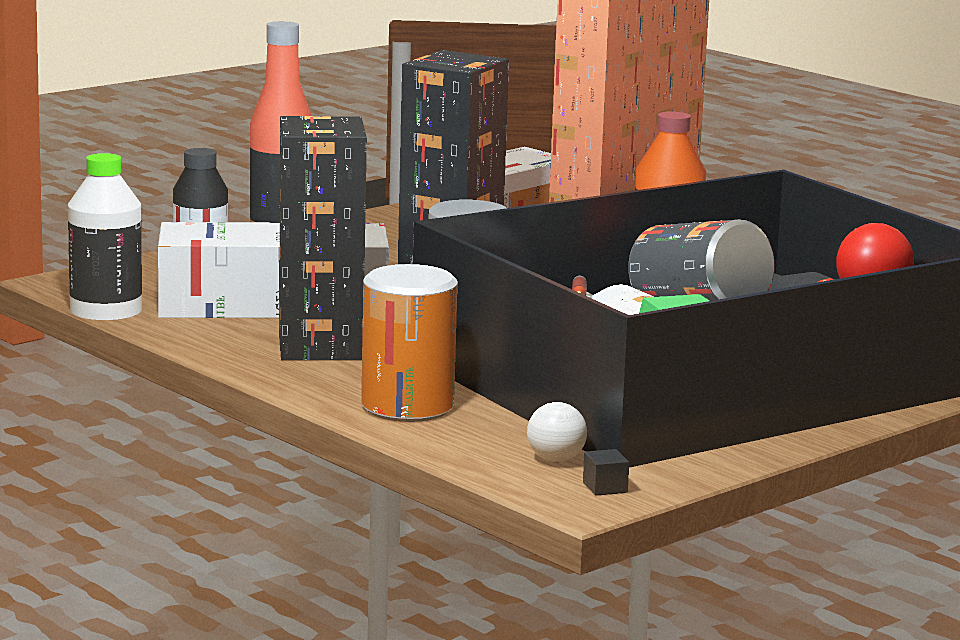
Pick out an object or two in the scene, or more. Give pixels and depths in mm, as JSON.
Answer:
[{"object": "can", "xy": [702, 260], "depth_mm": 1998}]

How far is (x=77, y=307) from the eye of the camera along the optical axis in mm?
2163

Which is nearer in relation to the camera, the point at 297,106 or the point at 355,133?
the point at 355,133

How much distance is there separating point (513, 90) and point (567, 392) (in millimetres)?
1883

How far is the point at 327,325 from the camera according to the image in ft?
6.757

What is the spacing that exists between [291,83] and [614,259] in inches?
13.89

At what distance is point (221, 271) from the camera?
2.159 meters

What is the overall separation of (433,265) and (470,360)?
0.290 ft

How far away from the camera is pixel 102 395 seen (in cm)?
459.3

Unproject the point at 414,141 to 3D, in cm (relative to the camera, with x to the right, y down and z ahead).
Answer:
(-5.9, -16.0, 220.4)

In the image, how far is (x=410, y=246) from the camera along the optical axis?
2234 millimetres

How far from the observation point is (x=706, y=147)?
664.9 centimetres

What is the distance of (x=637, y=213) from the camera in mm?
2172

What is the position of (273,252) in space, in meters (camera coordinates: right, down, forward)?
(-0.182, -0.059, 2.158)

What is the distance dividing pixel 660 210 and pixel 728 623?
1632 millimetres

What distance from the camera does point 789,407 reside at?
1.926 m

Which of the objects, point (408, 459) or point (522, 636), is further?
point (522, 636)

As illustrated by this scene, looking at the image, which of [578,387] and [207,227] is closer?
[578,387]
